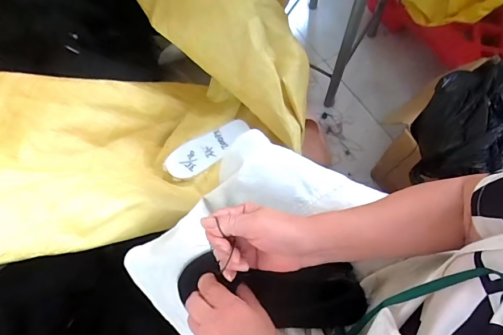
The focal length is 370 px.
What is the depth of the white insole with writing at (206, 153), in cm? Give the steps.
Opposite edges: (167, 172), (248, 125)
Actual size ≈ 20.3 cm
Size in the image = sqrt((248 - 167)^2 + (172 - 125)^2) = 94 px
Distance from the camera = focal length * actual size / size in the image = 370 * 20.3 / 94 = 79.9 cm
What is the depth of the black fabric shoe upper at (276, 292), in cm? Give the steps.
Opposite edges: (177, 284), (366, 300)
Actual size ≈ 23.5 cm
Size in the image = sqrt((366 - 177)^2 + (300 - 284)^2) = 190 px
Distance from the camera = focal length * actual size / size in the image = 370 * 23.5 / 190 = 45.8 cm
